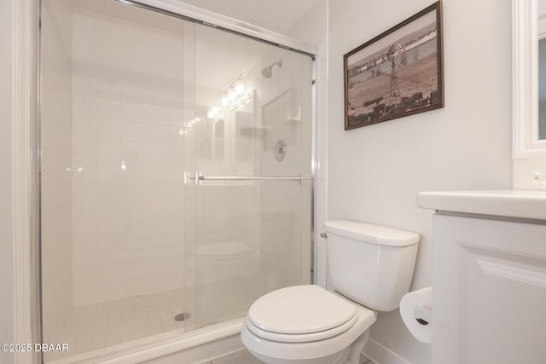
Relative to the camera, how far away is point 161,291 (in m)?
2.10

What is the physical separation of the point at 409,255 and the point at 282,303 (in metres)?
0.57

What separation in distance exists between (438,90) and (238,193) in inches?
47.2

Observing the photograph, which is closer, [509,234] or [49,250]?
[509,234]

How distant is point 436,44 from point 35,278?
1963mm

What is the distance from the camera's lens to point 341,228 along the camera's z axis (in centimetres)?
124

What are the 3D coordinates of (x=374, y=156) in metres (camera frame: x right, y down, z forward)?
(0.54, -0.14, 1.33)

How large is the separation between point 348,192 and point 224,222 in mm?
800

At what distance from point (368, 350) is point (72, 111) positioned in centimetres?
247

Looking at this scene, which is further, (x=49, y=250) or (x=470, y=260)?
(x=49, y=250)

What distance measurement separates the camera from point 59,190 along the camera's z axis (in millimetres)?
1505

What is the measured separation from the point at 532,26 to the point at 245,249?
166 centimetres

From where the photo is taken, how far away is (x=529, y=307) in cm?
43

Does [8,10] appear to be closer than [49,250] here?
Yes

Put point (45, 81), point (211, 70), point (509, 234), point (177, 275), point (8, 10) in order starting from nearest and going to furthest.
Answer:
point (509, 234), point (8, 10), point (45, 81), point (211, 70), point (177, 275)

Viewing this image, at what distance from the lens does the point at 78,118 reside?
6.00 ft

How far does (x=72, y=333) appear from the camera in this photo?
1504 mm

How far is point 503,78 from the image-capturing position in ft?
2.86

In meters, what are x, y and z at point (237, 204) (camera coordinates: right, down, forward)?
(-0.23, 0.15, 1.66)

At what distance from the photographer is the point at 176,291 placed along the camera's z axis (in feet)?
6.99

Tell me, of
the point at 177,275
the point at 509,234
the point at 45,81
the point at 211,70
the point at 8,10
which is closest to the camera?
the point at 509,234

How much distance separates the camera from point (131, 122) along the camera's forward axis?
2012mm

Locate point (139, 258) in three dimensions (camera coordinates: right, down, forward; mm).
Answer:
(-1088, 626, 2049)
